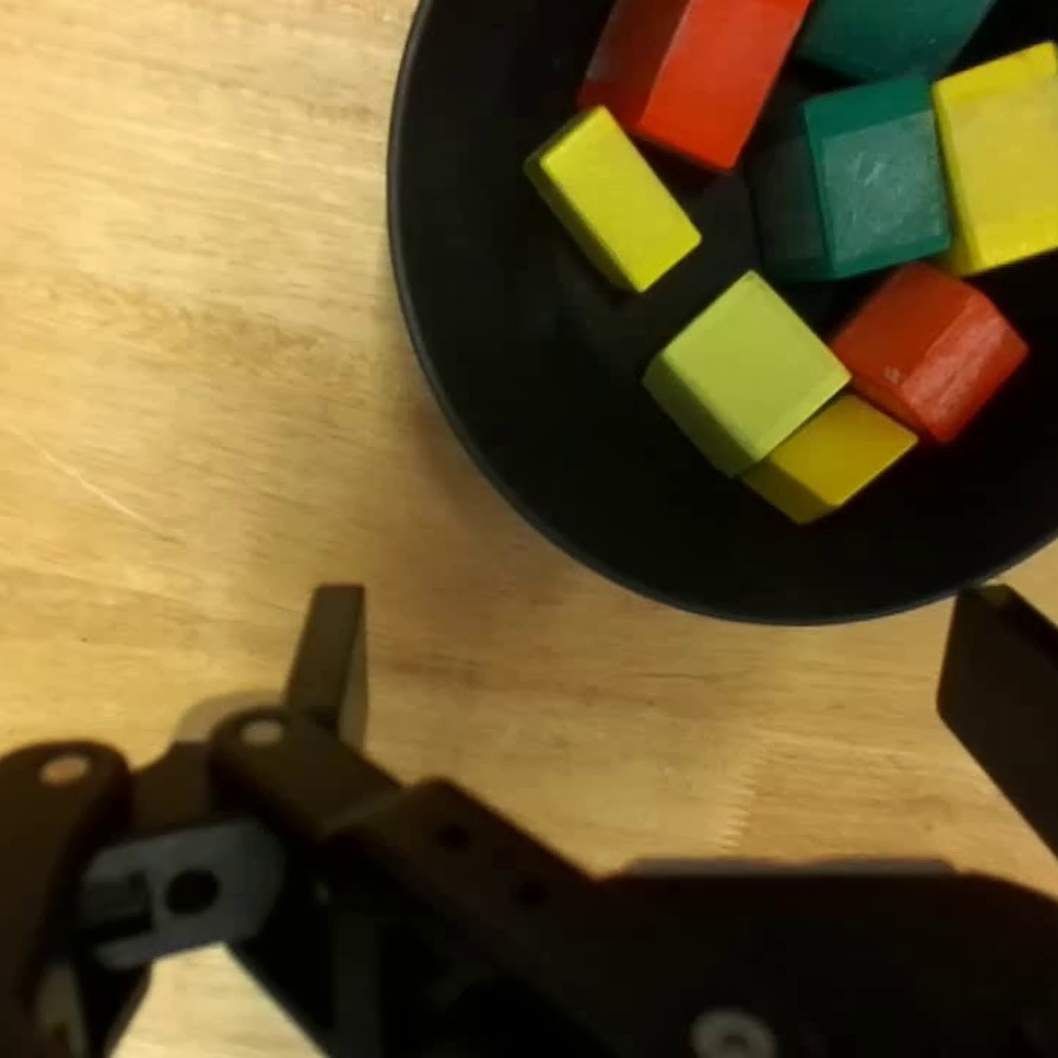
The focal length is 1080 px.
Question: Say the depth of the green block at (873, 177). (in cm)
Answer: ~22.7 cm

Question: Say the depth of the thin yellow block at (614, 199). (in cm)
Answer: ~23.3 cm

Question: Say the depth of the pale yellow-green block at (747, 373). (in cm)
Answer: ~24.3 cm

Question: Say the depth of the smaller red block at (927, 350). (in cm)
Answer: ~23.5 cm

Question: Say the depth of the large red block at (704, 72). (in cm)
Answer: ~22.3 cm

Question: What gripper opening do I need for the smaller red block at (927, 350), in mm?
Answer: ~35 mm

